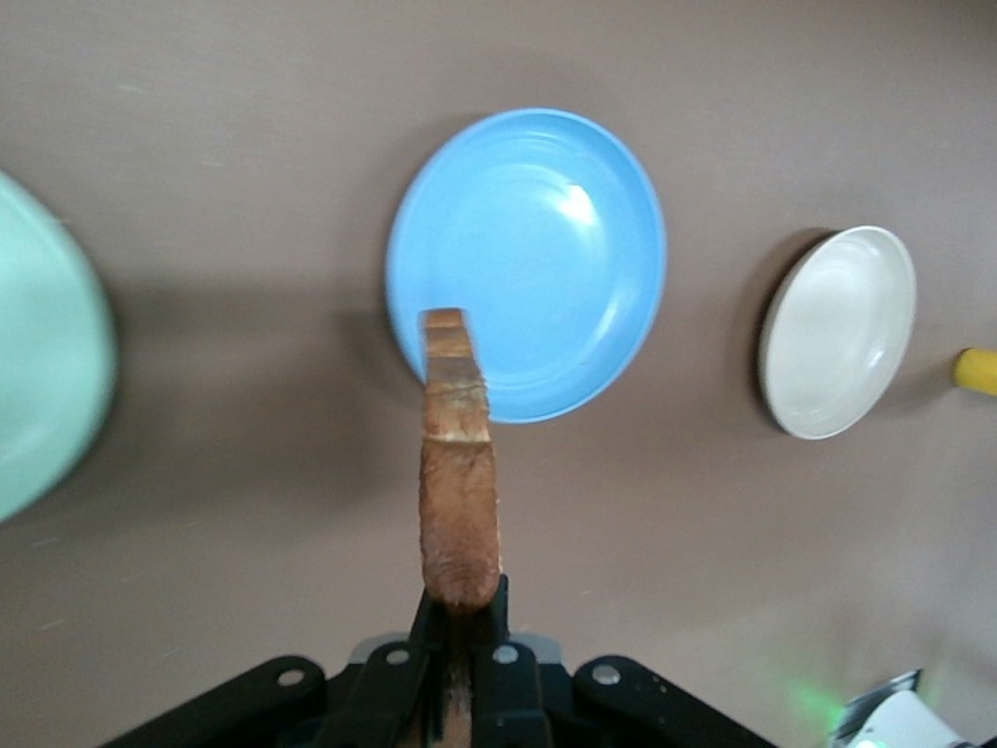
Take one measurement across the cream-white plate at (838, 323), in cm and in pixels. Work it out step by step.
Physical size ≈ 20.0 cm
Opposite edges: (791, 432), (883, 229)
Size in pixels = √((883 − 791)² + (432 − 229)²) = 223 px
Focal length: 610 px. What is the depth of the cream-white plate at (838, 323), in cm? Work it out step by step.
Depth = focal length × physical size ÷ size in pixels = 610 × 20.0 ÷ 223 = 54.7 cm
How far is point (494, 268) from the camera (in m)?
0.394
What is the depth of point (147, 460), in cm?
33.7
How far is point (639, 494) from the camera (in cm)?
52.5
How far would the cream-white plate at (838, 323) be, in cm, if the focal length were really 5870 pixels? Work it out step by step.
Depth = focal length × physical size ÷ size in pixels = 5870 × 20.0 ÷ 223 = 526.5 cm
